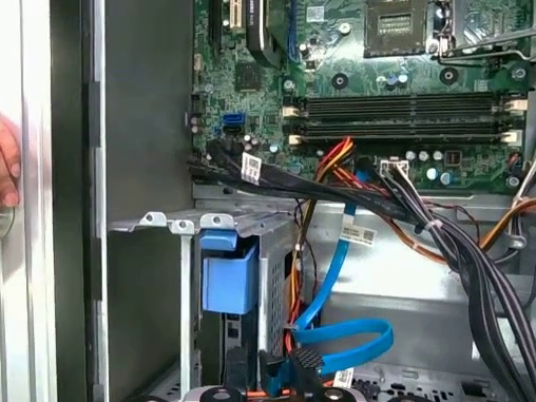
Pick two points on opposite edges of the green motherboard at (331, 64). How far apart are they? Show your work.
Actual size ≈ 24.2 cm
Edges: (194, 60), (531, 71)
Size in pixels = sqrt((531 - 194)^2 + (71 - 60)^2) = 337 px
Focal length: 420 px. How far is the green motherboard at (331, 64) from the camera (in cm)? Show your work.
Depth = focal length * actual size / size in pixels = 420 * 24.2 / 337 = 30.2 cm
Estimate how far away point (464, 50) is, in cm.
28.5
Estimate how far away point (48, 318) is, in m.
0.43
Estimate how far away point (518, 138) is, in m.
0.28
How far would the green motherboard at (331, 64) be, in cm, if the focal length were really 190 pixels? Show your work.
Depth = focal length * actual size / size in pixels = 190 * 24.2 / 337 = 13.6 cm
